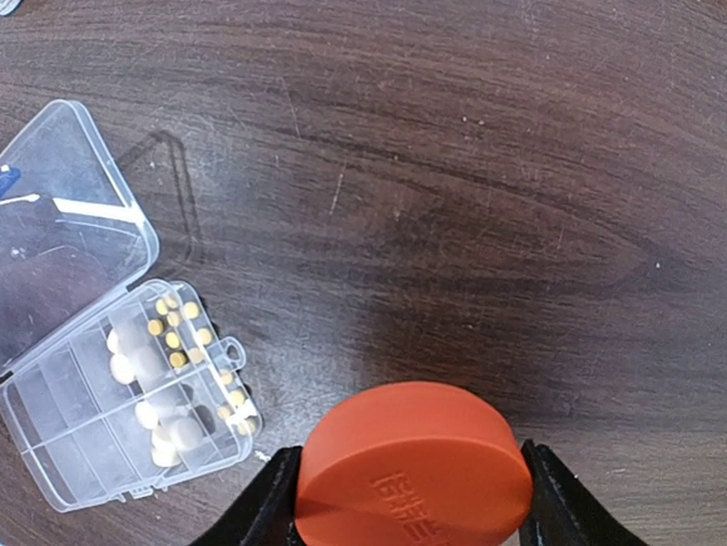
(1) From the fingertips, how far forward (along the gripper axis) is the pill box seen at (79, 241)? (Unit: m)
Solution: 0.058 m
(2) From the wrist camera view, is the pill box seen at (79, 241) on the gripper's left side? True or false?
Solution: true
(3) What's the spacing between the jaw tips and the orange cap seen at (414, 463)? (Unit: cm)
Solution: 2.7 cm
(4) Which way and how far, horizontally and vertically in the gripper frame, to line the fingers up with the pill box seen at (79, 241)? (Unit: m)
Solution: left 0.130 m; up 0.034 m
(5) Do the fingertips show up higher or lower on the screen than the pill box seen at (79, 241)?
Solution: lower
